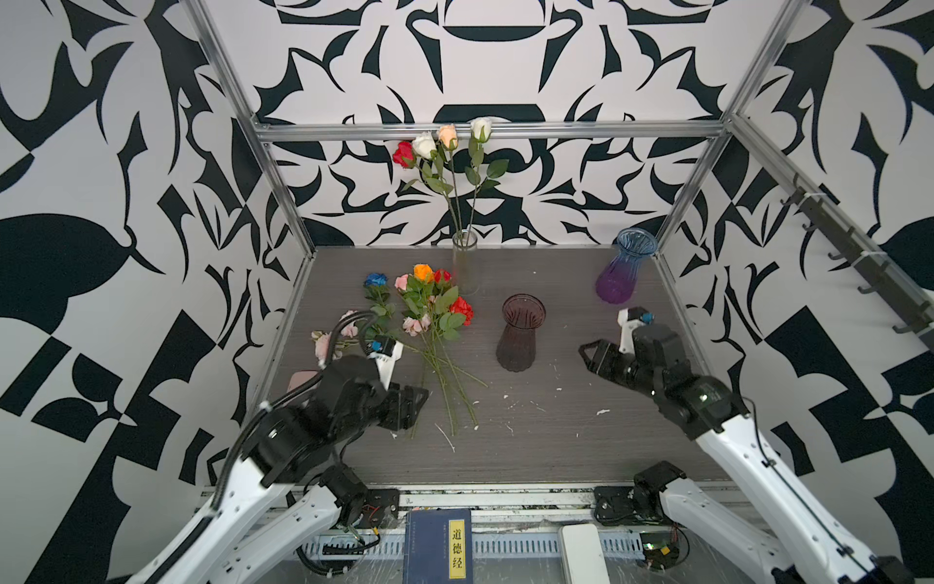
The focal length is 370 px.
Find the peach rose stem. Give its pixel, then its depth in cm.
(448, 135), 88.5 cm
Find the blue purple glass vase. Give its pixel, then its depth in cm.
(617, 282), 105.0 cm
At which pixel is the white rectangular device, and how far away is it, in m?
(582, 552), 0.664 m
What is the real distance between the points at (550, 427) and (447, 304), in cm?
41.4
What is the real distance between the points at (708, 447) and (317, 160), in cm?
108.3
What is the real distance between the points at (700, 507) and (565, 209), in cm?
84.8
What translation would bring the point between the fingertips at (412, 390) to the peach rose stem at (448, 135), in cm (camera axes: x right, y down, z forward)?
5.7, -55.8, 19.0
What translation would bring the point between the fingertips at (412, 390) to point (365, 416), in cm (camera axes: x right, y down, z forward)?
-4.8, -0.2, -14.4
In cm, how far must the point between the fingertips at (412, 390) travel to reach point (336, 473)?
20.0
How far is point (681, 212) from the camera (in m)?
1.148
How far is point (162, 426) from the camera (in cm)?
68.3
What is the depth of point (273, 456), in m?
0.441
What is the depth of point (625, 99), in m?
0.921
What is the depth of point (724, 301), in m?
0.972
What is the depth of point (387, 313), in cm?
104.4
